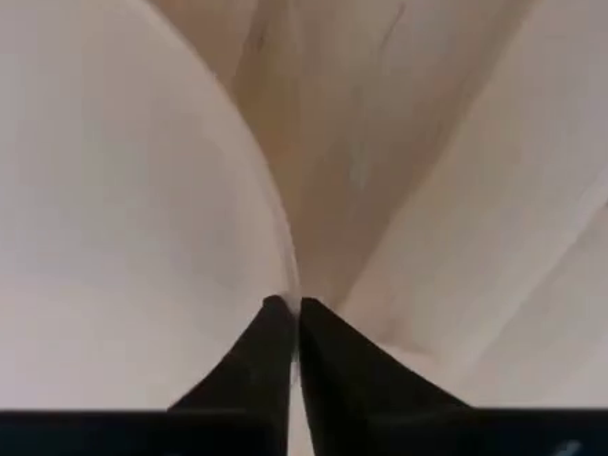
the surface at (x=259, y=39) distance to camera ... 3 in
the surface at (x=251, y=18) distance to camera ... 3 in
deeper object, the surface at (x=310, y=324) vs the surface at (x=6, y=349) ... The surface at (x=6, y=349)
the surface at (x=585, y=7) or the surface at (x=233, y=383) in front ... The surface at (x=233, y=383)
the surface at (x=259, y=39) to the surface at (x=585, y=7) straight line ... 2 in
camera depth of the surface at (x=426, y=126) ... 4 in
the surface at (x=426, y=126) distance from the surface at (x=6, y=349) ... 5 in
